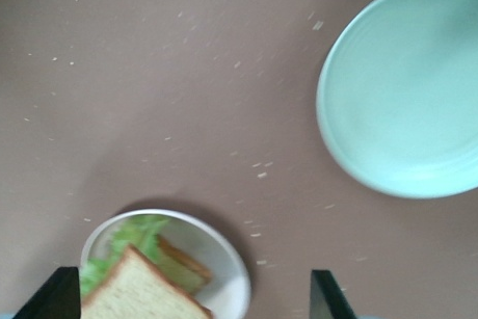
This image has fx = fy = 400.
- gripper advance to level with the lettuce at <138, 230>: 0.275 m
- sideways move to the lettuce at <138, 230>: left 0.083 m
- the mint-green plate at <436, 95> from gripper fingertips: 0.300 m
